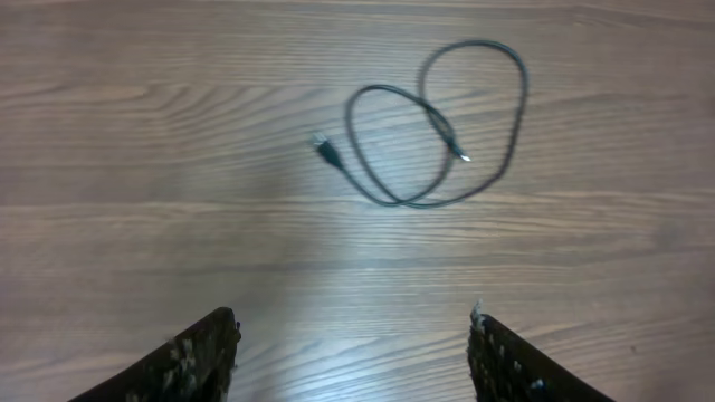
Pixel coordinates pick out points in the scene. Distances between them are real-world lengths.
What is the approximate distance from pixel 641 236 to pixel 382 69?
38.2 centimetres

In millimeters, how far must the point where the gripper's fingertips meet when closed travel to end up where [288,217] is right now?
314

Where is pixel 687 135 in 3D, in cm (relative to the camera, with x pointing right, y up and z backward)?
(41.2, 8.3, -45.1)

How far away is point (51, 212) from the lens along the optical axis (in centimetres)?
37.1

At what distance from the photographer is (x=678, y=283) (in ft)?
1.51

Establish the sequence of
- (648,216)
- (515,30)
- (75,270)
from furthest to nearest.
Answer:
(648,216)
(515,30)
(75,270)

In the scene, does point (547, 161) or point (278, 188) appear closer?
point (278, 188)

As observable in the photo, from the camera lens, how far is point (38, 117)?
0.37 meters

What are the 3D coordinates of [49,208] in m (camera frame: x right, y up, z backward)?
(-0.319, -0.007, -0.371)

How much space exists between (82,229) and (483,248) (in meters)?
0.44

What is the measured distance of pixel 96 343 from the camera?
38.2 centimetres

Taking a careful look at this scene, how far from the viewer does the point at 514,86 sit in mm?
422

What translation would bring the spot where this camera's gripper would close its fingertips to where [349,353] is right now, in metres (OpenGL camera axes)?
(-0.010, -0.140, -0.319)

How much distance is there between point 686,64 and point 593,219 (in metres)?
0.23

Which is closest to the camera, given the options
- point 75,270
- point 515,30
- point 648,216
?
point 75,270

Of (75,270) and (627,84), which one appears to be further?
(627,84)

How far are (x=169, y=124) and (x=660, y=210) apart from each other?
59.1cm

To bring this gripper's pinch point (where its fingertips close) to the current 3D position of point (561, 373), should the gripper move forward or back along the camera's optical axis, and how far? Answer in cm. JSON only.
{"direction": "back", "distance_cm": 3.2}

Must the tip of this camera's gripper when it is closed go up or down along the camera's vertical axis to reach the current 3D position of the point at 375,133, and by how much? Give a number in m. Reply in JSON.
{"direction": "up", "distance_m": 0.110}

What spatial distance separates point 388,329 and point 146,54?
398mm

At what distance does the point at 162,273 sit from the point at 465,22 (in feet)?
1.43

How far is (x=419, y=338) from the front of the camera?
0.42 m

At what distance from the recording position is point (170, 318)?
0.39 meters

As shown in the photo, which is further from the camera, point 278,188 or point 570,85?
point 570,85

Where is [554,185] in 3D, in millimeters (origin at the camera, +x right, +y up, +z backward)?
(235, 19, -433)

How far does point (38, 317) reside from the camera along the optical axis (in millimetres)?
374

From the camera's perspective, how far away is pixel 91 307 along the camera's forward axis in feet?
1.25
